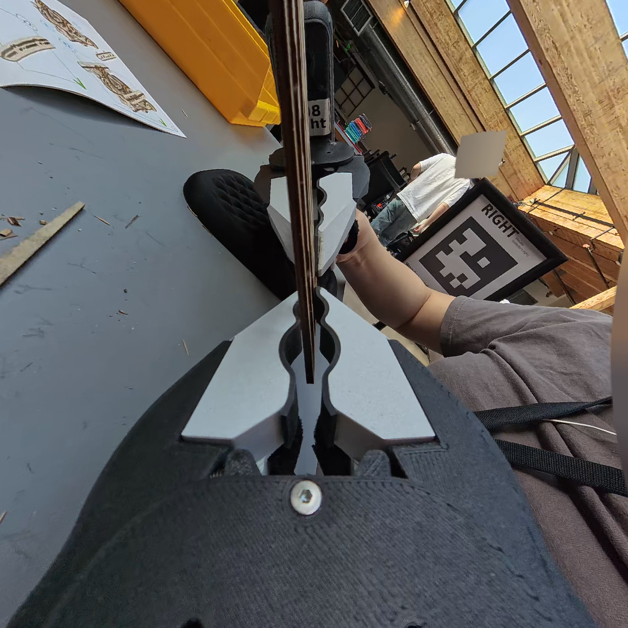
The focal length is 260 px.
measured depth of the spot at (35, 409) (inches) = 4
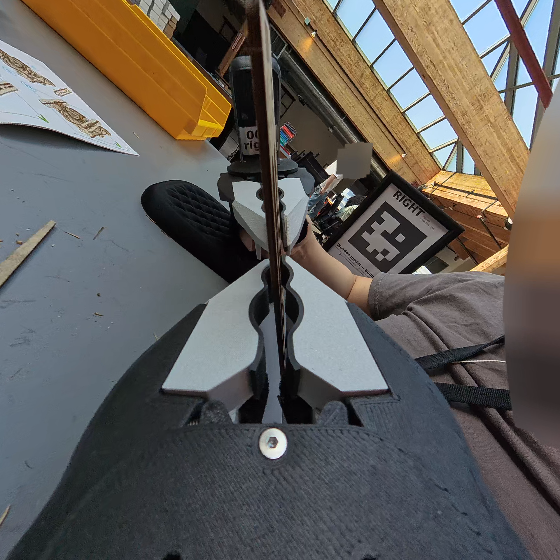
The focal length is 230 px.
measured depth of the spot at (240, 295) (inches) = 4
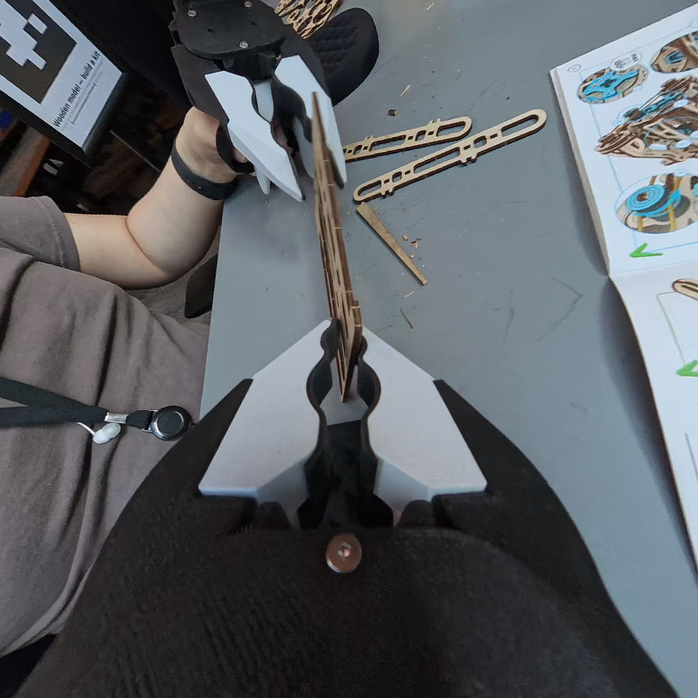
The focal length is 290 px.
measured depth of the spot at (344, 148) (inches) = 10
